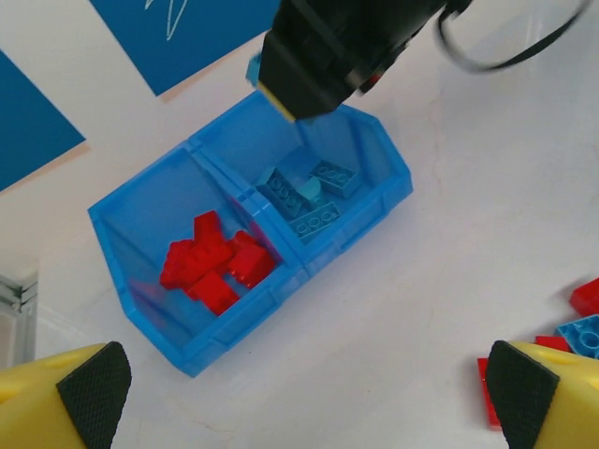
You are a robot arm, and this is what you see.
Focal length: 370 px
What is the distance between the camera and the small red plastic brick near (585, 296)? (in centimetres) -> Close to 28.8cm.
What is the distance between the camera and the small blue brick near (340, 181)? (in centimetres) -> Close to 46.0cm.
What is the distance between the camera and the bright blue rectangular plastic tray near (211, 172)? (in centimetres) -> Close to 41.4cm.
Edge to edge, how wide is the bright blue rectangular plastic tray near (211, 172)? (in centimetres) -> Something like 30.1cm.
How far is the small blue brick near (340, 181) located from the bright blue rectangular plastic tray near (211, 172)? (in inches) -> Close to 6.2in.
